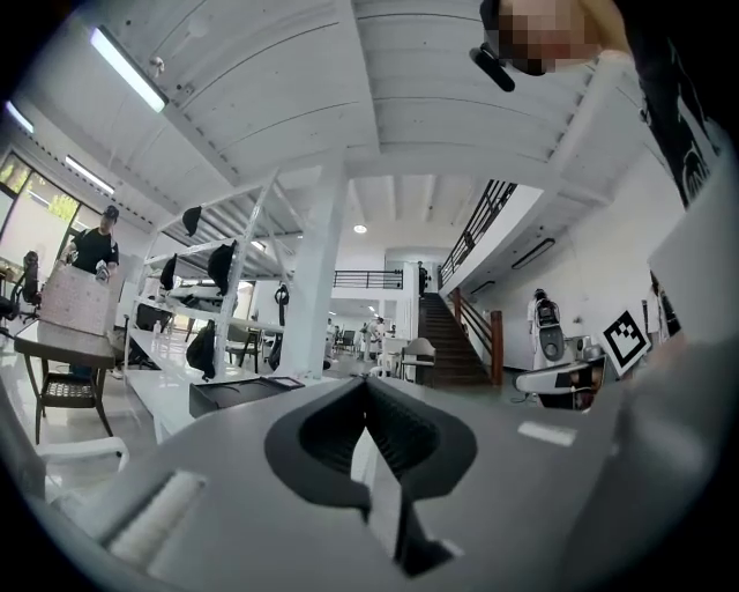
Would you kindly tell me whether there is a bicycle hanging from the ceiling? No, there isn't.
Let me know the depth of the box at (237, 393). 0.34 metres
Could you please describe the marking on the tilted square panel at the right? It has a black-and-white, blocky marker pattern with a thick black border.
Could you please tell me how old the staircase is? The photo can't show that.
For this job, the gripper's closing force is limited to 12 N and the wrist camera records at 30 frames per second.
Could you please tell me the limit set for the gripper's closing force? The gripper's closing force is limited to 12 N.
